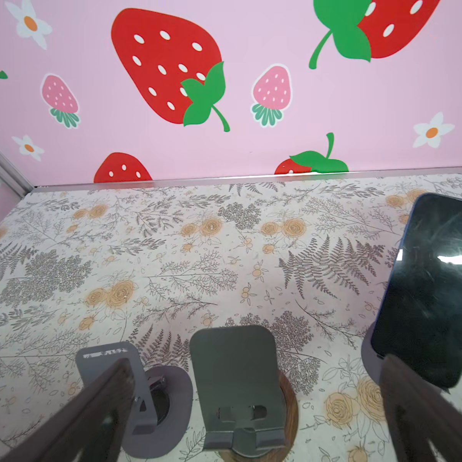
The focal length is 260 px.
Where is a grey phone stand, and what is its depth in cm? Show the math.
Location: (234, 353)
Endpoints: (199, 397), (279, 386)
Apparent span = sqrt((279 - 199)**2 + (397 - 386)**2) = 81 px
Actual span ~ 6.7 cm
Distance = focal length * actual span / apparent span = 260 * 6.7 / 81 = 21.5 cm
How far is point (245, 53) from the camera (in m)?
0.407
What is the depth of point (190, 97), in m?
0.466
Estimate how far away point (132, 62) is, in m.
0.436
